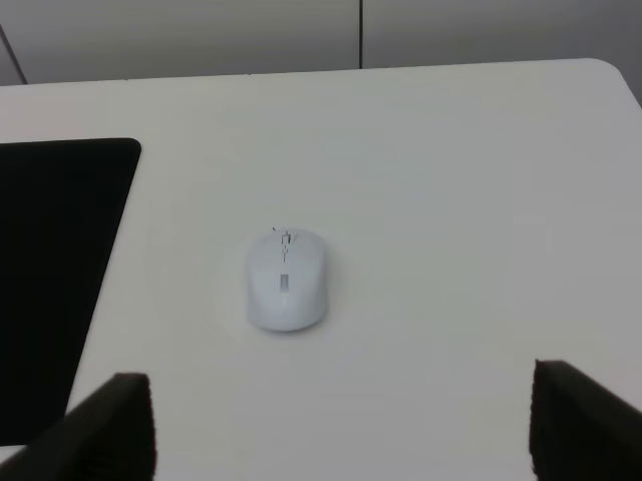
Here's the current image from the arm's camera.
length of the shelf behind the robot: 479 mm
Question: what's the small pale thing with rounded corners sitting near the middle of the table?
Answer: it's a computer mouse.

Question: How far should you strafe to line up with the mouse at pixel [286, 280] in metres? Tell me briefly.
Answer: 0.020 metres to the left, more or less.

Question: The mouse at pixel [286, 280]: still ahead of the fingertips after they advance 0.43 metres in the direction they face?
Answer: no

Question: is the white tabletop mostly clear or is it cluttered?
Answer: it's mostly clear, with lots of empty space.

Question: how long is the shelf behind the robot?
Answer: 479 mm

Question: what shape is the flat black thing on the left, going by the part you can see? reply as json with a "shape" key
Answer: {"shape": "rectangle with rounded corners"}

